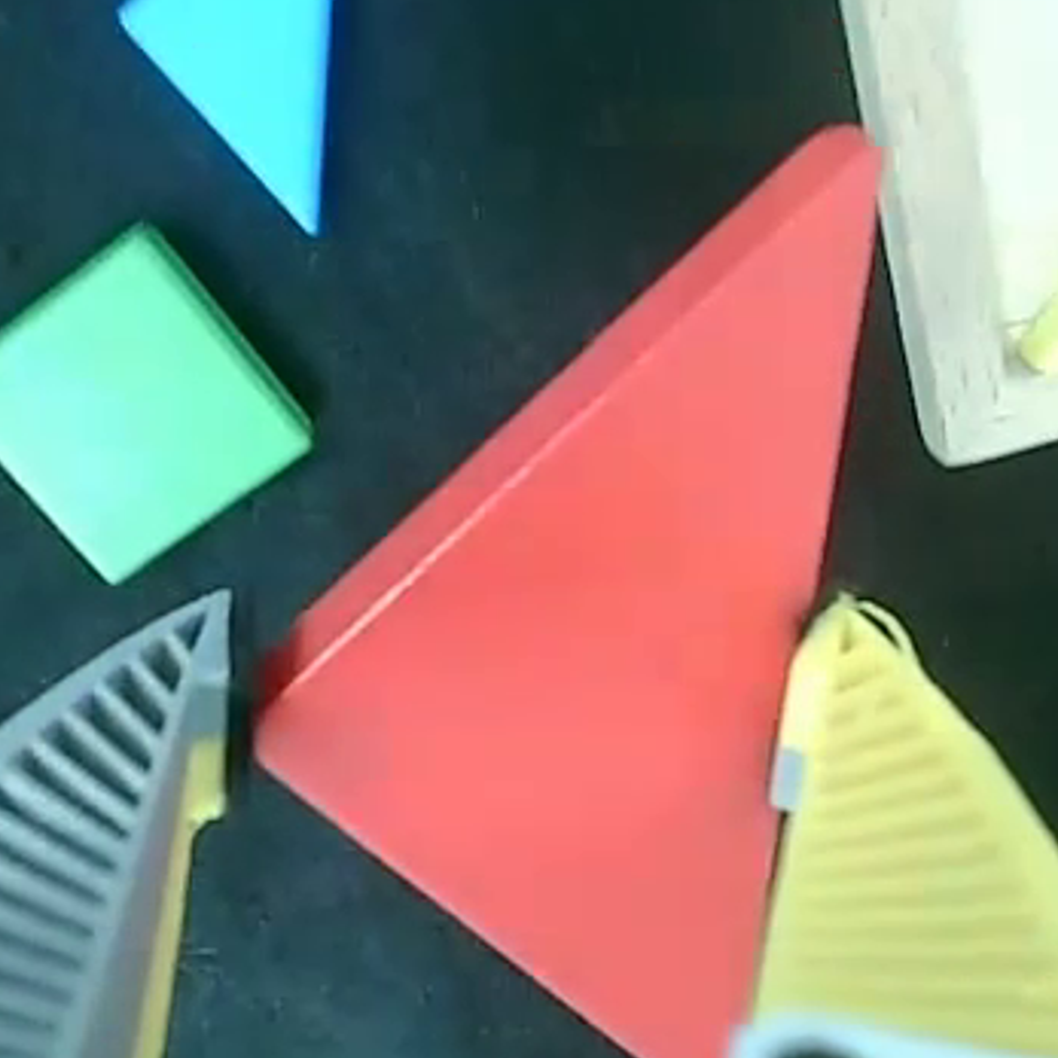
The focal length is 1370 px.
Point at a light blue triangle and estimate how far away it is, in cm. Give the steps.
Position in the image: (260, 13)
Edges: (120, 8), (330, 21)
Apparent span = sqrt((330 - 120)^2 + (21 - 8)^2) = 210 px
Real span: about 2.4 cm
Depth = focal length * real span / apparent span = 1370 * 2.4 / 210 = 15.7 cm
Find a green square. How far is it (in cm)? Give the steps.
Position in the image: (120, 397)
Edges: (37, 301), (213, 515)
Apparent span = sqrt((213 - 37)^2 + (515 - 301)^2) = 277 px
Real span: about 3.6 cm
Depth = focal length * real span / apparent span = 1370 * 3.6 / 277 = 17.8 cm
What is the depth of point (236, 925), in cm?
22.0
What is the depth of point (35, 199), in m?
0.18
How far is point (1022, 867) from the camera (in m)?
0.09
